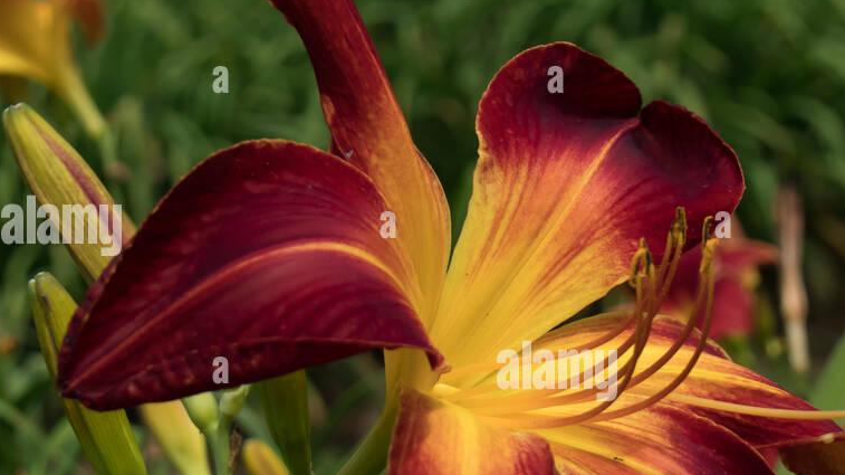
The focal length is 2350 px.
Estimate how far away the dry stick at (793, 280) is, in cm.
93.7
